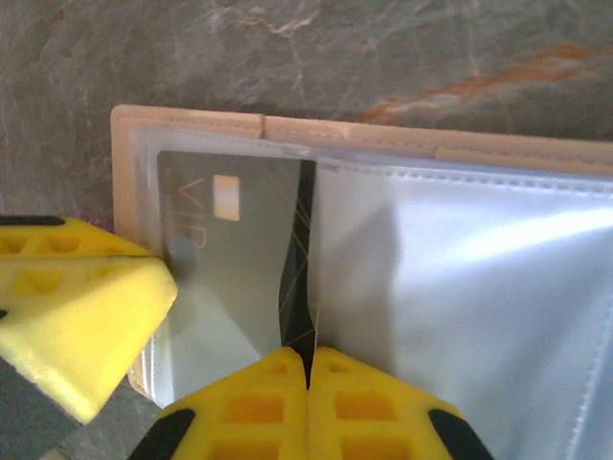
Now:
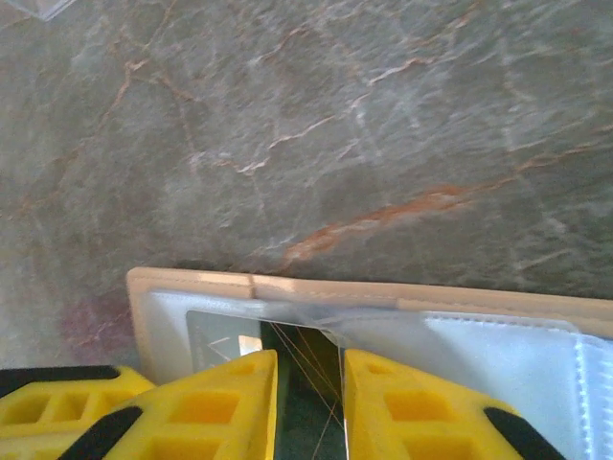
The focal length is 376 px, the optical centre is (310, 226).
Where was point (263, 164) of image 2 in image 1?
[309, 21]
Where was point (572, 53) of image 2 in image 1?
out of view
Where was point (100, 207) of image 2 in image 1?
[90, 81]
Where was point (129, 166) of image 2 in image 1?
[130, 28]
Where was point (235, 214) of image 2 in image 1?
[263, 88]
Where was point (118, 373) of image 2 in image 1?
moved
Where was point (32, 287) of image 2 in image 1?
[7, 178]
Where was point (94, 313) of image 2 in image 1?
[78, 208]
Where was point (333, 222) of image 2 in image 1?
[395, 98]
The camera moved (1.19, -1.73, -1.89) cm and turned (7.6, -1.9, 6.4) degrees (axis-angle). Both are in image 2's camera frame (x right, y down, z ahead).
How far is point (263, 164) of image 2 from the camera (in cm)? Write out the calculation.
In image 1: (309, 21)
Lens distortion: small
Without the rotation = (309, 21) rotated by (-7.6, 1.9, -6.4) degrees = (302, 82)
Parallax in y = 82 - 164 = -82 px
Pixels from centre = 82 - 226 = -144 px
Depth = (focal length * move down - pixels from centre * move ahead) / parallax = (376 * (-1.73) - (-144) * (-1.89)) / (-82) = (-650.48 - 272.16) / (-82) = -922.64 / (-82) = 11.3 cm
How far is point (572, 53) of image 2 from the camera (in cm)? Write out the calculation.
In image 1: out of view, so can't triangulate
Depth by eye: about 6.9 cm
